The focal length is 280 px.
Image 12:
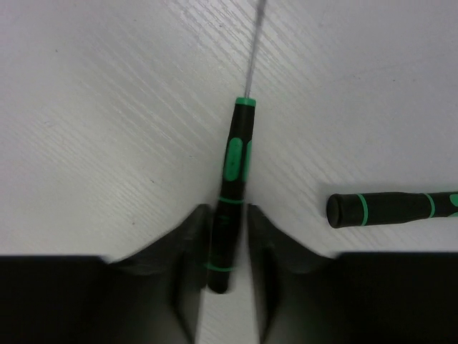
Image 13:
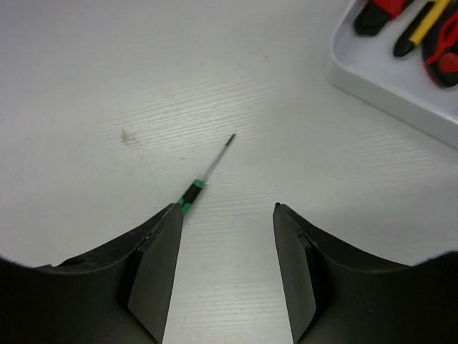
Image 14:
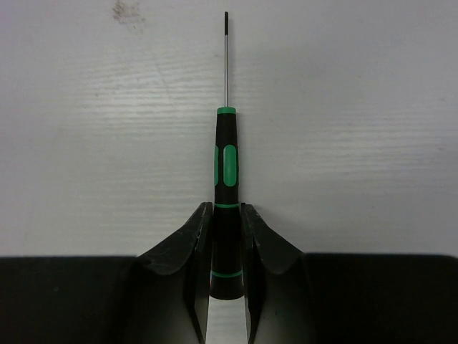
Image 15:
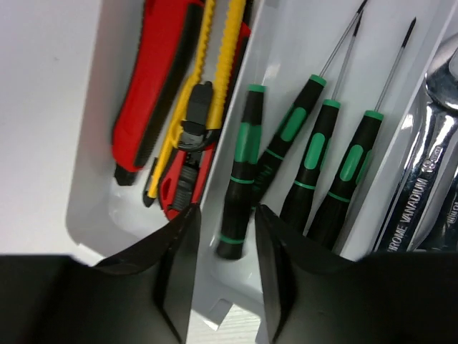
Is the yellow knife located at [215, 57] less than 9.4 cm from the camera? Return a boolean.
False
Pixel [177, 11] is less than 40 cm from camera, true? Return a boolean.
True
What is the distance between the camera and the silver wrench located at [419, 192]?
Close to 14.5 cm.
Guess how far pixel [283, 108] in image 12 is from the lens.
Close to 13.9 cm.
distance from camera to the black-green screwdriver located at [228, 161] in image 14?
The camera is 14.1 cm from the black-green screwdriver located at [228, 161] in image 14.
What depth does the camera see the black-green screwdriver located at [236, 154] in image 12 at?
13.7 cm or so.
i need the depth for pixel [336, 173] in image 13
Looks like 21.7 cm.
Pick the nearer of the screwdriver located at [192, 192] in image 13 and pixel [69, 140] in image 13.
Looks like the screwdriver located at [192, 192] in image 13.
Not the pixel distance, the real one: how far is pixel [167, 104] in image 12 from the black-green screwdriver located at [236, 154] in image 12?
The distance is about 4.2 cm.
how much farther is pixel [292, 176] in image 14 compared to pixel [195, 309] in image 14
Roughly 7.8 cm farther from the camera.
